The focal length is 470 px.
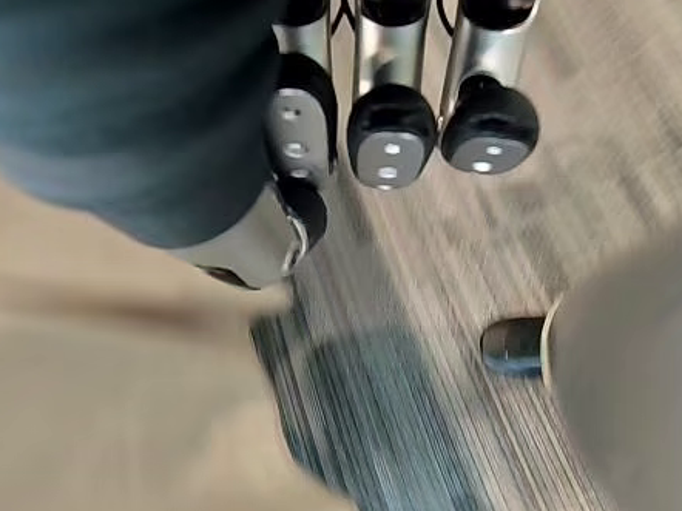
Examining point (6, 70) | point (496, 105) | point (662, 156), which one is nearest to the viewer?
point (6, 70)

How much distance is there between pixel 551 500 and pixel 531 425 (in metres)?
0.079

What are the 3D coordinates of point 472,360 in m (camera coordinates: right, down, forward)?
(0.160, 0.127, 0.565)

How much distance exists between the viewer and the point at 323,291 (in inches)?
25.12

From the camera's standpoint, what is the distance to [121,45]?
0.174 feet

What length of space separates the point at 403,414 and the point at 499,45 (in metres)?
0.533

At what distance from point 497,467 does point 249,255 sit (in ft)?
1.753

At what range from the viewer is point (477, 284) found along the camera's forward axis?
57.9 centimetres

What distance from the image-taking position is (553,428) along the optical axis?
523mm

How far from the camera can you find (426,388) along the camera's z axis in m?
0.575

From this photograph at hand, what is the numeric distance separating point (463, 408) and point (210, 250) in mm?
528

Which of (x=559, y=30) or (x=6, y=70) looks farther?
(x=559, y=30)

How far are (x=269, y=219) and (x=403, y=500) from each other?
553 millimetres

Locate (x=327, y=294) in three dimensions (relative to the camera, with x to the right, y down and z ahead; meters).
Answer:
(-0.018, 0.052, 0.635)

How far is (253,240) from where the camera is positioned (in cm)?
9.7

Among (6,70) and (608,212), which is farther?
(608,212)

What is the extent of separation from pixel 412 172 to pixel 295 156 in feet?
0.115

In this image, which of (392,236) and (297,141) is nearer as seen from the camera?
(297,141)

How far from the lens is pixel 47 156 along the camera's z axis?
6.3 centimetres

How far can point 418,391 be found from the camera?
22.69 inches

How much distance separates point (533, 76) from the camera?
23.57 inches

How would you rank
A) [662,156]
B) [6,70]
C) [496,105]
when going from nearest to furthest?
[6,70] < [496,105] < [662,156]

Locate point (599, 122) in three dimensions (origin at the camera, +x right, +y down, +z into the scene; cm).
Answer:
(31.9, -16.4, 56.7)
